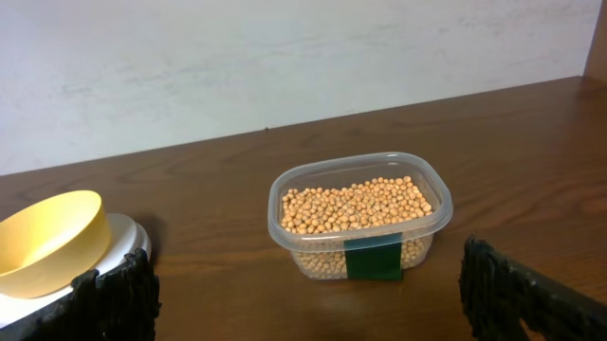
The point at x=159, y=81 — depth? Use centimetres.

The point at x=159, y=81 sits about 57 cm away.

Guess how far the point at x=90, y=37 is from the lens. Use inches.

About 21 in from the camera.

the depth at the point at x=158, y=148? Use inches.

25 in.

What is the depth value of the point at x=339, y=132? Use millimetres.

Roughly 561 mm from the viewpoint.

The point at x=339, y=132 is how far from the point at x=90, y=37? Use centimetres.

I'd say 46 cm.

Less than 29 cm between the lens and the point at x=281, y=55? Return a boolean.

false

